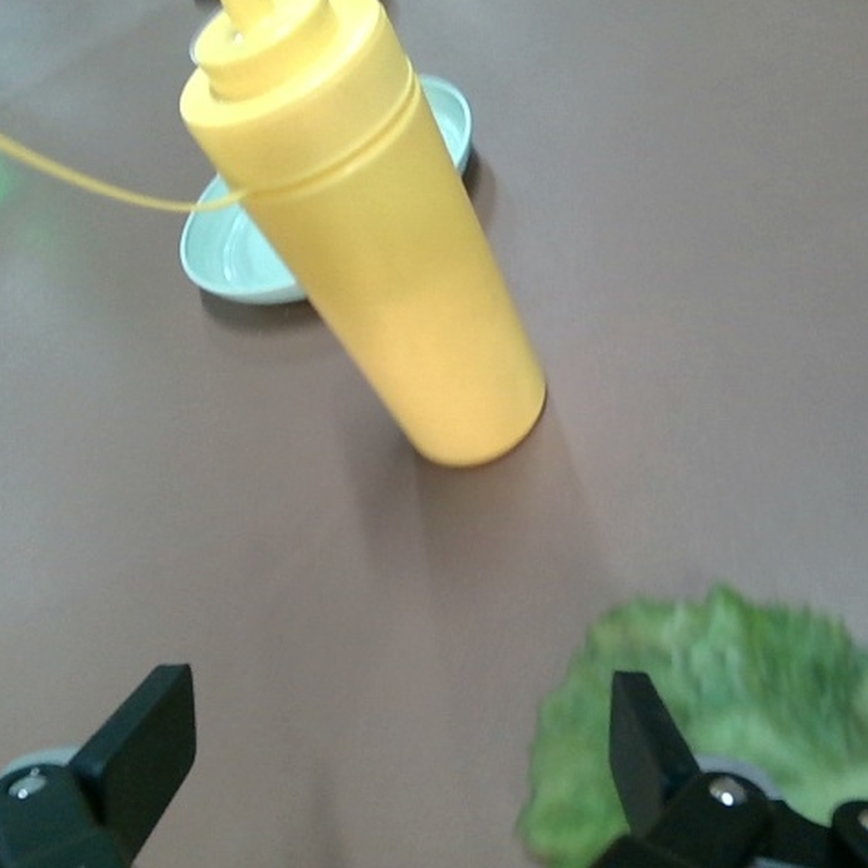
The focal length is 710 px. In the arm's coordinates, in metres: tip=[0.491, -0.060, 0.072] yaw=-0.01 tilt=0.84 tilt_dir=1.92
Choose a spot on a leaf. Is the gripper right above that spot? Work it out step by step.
Leaf: at (784, 705)
Where the gripper would land: (513, 761)
Gap right in the image ≈ 0.082 m
Gap up in the image ≈ 0.006 m
Image right, in the arm's axes = (cos(yaw), sin(yaw)) = (cos(-0.01), sin(-0.01)) = (1.000, -0.010)
Image up, in the arm's axes = (-sin(yaw), cos(yaw)) = (0.010, 1.000)
Move = gap right × image right + gap up × image up = 0.082 × (1.000, -0.010) + 0.006 × (0.010, 1.000) = (0.082, 0.005) m
Target = tip + move = (0.491, -0.060) + (0.082, 0.005) = (0.573, -0.055) m
Length of the move = √(0.082² + 0.005²) = 0.082 m
Lined up (within 0.02 m)? 0.082 ≥ 0.02, so no
